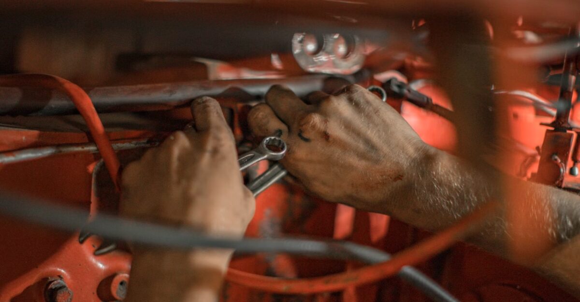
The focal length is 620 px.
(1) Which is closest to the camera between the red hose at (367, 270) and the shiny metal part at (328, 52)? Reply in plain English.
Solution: Should be the red hose.
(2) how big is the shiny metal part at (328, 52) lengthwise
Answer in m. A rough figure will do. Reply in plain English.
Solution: That's around 0.06 m.
